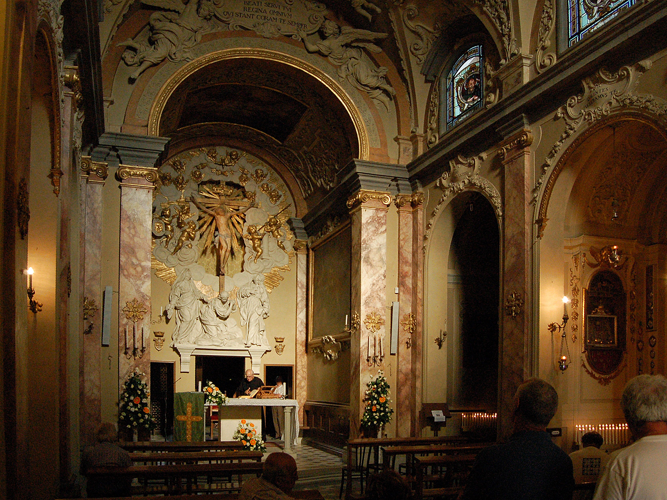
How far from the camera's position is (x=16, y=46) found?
448 centimetres

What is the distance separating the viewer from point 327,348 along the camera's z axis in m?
16.9

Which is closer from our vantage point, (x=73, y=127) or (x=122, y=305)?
(x=73, y=127)

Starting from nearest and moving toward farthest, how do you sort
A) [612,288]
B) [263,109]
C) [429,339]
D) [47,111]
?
[47,111], [612,288], [429,339], [263,109]

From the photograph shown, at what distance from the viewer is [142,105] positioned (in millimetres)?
13778

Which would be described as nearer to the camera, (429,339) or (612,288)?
(612,288)

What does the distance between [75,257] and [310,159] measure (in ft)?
32.5

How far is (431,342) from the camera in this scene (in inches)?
539

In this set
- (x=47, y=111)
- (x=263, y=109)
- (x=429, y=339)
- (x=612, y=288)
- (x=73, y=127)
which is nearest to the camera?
(x=47, y=111)

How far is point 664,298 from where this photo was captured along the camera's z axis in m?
11.1

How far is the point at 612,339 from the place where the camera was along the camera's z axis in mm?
10929

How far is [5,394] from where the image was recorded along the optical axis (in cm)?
429

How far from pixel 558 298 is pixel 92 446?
6.84m

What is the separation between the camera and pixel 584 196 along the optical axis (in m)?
10.5

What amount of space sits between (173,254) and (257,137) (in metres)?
4.21

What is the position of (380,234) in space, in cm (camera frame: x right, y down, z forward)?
(101, -32, 1445)

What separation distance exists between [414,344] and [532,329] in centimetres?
415

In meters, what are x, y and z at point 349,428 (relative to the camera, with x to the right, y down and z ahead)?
(0.35, 3.87, 14.65)

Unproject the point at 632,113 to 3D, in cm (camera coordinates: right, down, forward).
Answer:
(376, -172, 850)

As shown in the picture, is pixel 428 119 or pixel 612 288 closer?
pixel 612 288

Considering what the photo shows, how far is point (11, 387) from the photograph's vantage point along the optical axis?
4.31m

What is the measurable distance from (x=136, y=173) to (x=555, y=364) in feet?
27.9

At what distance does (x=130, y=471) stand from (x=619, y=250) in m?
8.01
